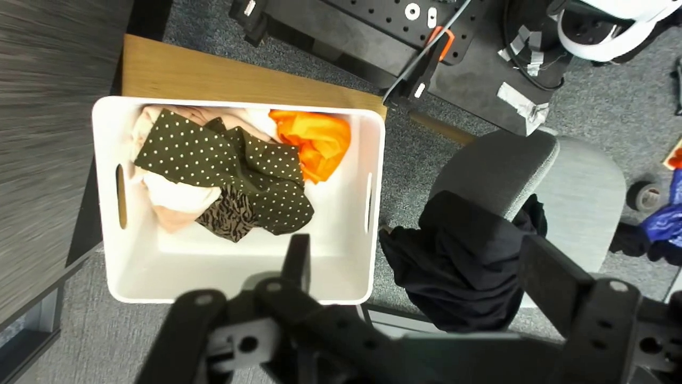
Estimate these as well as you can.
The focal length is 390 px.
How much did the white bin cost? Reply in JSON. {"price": null, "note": "can't tell from the photo"}
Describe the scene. A robot gripper is seen from above, over a white bin holding several pieces of fabric. To the right is a grey chair with something dark draped on it, and the floor is grey carpet. Dark equipment and a cable are visible near the top.
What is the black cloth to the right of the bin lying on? It is draped on a grey chair.
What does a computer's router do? Forwards data between networks
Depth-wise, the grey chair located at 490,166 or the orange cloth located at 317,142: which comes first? orange cloth
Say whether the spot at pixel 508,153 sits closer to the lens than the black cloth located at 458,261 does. No
